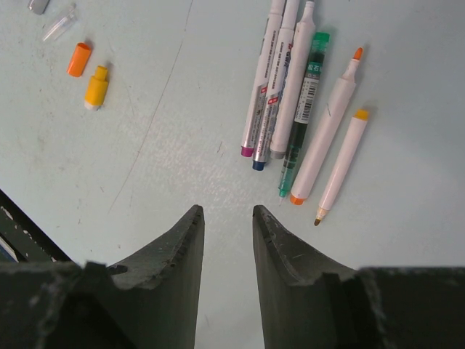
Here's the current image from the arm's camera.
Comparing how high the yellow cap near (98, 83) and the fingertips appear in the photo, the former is higher.
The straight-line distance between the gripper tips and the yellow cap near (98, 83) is 7.9 inches.
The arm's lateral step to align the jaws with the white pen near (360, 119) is 3.4 inches right.
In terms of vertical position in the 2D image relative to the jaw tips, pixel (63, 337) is further down.
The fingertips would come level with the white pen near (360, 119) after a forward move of 2.9 inches.
